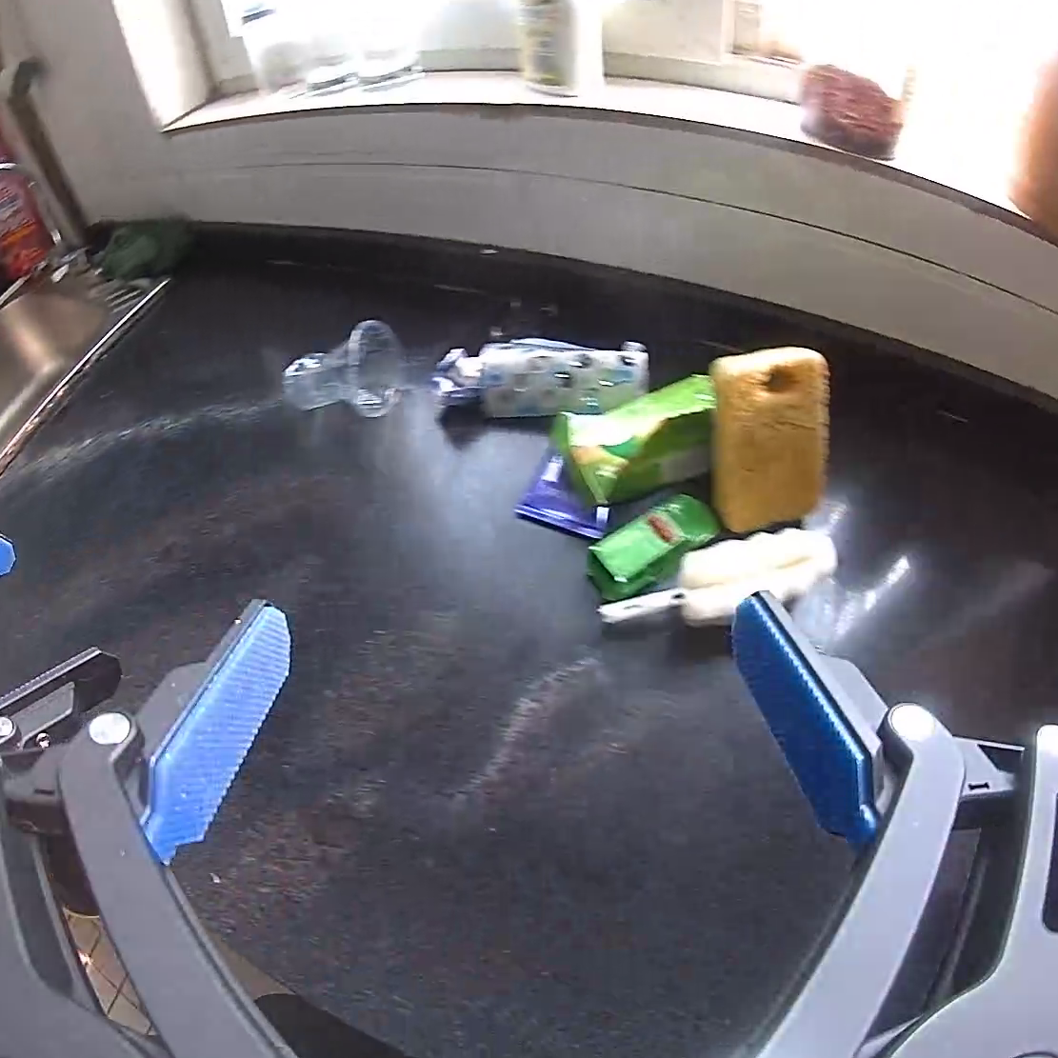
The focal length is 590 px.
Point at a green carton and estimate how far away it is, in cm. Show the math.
Pixel: (650, 443)
Endpoints: (628, 402), (654, 489)
Apparent size = sqrt((654 - 628)^2 + (489 - 402)^2) = 91 px
True size ≈ 5.5 cm
Depth = focal length * true size / apparent size = 590 * 5.5 / 91 = 35.7 cm
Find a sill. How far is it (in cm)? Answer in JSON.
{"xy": [926, 163], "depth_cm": 28.7}
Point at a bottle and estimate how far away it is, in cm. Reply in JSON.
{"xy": [560, 29], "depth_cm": 32.4}
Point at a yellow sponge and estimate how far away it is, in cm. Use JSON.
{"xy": [772, 395], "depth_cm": 28.4}
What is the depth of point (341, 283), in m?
0.54
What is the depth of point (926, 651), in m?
0.26
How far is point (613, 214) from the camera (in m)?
0.41
